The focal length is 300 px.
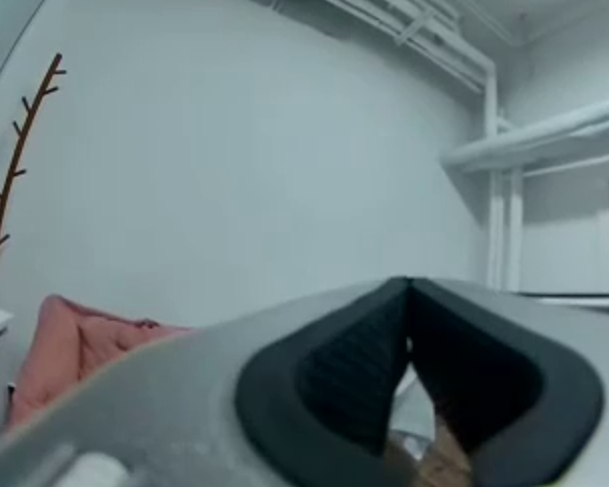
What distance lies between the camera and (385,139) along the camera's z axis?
2167 millimetres

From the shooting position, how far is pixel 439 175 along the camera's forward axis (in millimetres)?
2365

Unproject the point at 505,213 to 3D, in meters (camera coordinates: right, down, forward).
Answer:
(1.637, -0.157, 2.151)

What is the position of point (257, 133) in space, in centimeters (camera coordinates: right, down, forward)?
(-31.8, -66.7, 184.8)

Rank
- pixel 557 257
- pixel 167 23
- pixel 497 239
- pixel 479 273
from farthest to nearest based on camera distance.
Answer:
pixel 479 273 → pixel 497 239 → pixel 557 257 → pixel 167 23

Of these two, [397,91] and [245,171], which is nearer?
[245,171]

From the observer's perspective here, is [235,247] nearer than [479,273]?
Yes

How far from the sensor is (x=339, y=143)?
203.6 centimetres

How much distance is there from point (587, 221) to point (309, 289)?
2.023 meters

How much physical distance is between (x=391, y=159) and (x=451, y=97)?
41.72 inches

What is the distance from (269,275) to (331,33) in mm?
1817

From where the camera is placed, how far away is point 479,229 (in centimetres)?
255.1

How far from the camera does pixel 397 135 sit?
2200 millimetres

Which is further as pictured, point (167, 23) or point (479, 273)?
point (479, 273)

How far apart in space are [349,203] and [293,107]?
0.768 metres

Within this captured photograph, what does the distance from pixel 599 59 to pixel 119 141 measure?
3.306 meters

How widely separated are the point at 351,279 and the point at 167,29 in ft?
6.652

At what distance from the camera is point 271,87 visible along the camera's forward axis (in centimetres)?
184.8

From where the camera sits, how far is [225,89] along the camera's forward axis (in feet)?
5.765

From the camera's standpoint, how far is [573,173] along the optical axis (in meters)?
1.684

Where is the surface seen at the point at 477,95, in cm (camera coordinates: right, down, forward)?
(176.5, -146.7, 248.0)

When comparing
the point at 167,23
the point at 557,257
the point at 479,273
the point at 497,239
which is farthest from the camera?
the point at 479,273

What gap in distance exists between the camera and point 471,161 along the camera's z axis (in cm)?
211.9
